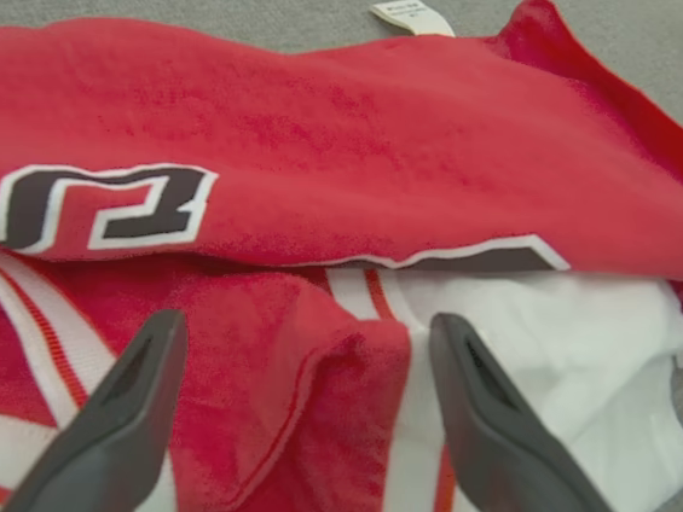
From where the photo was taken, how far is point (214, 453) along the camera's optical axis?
0.375 ft

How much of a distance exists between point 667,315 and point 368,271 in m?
0.086

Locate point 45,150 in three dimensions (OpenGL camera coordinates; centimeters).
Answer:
(-6.5, 2.3, -12.6)

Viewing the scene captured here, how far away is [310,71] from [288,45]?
8.7cm

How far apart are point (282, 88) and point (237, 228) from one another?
0.148 ft

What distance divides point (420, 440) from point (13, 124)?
4.62 inches

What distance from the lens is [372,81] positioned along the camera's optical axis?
15.7 cm

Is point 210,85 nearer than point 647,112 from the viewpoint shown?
Yes

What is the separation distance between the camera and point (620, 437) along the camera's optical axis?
0.539 ft

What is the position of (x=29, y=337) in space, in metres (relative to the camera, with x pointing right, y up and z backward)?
(-0.066, -0.017, -0.120)

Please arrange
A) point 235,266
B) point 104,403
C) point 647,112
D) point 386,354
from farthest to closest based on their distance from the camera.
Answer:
point 647,112, point 235,266, point 386,354, point 104,403

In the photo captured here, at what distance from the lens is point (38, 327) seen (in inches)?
4.78

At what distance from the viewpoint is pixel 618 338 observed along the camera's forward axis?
0.503 ft

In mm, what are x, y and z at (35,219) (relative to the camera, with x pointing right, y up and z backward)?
(-61, 8, -114)

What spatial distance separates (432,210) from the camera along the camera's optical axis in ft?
0.467

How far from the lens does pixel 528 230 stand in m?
0.146

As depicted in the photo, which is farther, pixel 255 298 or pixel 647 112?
pixel 647 112

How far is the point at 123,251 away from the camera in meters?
0.117

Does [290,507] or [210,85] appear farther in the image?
[210,85]

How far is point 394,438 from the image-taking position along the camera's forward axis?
0.380ft

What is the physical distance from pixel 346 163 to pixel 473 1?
0.649 ft

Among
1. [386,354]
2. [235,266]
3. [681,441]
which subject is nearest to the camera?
[386,354]

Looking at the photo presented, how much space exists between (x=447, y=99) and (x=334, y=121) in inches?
1.31
